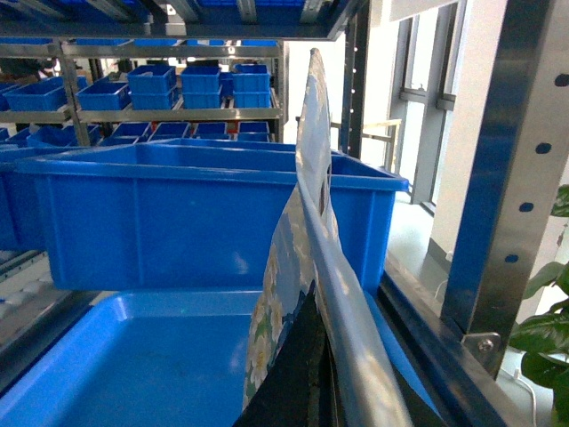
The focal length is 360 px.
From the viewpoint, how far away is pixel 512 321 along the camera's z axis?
34.9 centimetres

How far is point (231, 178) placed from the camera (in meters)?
0.416

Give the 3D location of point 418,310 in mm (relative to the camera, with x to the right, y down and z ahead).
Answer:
(143, 100, 403)

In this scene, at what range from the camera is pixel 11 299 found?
49.0 centimetres

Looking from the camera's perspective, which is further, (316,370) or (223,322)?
(223,322)

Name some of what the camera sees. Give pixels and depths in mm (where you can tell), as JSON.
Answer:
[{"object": "steel post", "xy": [507, 178], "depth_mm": 303}, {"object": "flower gift bag", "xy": [271, 321]}]

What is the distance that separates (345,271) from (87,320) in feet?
1.265

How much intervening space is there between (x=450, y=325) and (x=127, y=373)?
334 millimetres

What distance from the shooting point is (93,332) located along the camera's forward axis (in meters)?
0.375

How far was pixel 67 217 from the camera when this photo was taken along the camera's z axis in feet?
1.399

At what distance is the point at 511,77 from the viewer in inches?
11.66

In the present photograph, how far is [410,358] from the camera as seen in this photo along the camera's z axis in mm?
378

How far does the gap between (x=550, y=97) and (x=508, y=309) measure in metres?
0.194

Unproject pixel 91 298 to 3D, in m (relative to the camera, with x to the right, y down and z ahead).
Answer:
(-0.265, 0.101, 0.468)

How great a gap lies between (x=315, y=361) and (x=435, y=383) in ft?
1.045

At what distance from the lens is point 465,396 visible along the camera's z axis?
301mm

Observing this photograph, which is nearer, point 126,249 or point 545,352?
point 126,249

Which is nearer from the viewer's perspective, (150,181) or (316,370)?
(316,370)
